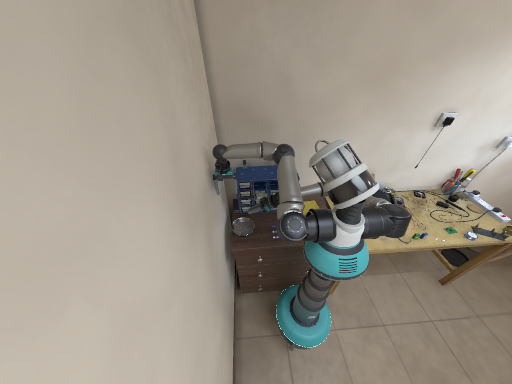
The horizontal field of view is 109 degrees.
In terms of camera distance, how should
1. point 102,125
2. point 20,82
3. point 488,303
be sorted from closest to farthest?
point 20,82 → point 102,125 → point 488,303

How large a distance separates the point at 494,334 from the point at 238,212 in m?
2.193

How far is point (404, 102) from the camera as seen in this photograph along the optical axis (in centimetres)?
105.5

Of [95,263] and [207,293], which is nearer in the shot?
[95,263]

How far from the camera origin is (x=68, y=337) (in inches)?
6.71

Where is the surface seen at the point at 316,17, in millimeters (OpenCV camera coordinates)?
(262, -755, 790)

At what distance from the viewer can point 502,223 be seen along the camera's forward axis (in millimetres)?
1270

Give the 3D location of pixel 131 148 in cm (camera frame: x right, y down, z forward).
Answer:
(-19.1, -6.7, 28.1)

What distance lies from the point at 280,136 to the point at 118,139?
0.990 metres

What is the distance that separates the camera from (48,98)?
16.5 centimetres

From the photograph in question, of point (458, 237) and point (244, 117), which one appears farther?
point (458, 237)

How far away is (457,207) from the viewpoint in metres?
1.374

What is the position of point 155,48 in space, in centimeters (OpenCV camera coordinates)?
(-20.9, -29.8, 38.0)

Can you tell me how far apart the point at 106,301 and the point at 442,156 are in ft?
6.342

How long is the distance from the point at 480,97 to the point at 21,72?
1815 mm

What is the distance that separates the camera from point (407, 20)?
81.8 centimetres

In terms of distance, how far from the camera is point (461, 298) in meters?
1.605

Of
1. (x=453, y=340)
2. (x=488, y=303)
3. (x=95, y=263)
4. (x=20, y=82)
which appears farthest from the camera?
(x=488, y=303)

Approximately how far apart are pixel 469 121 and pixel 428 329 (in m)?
1.561

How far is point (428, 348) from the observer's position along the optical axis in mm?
1359

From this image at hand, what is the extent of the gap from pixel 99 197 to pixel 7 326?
124 millimetres

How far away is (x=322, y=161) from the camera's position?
539mm

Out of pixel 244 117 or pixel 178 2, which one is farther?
pixel 244 117
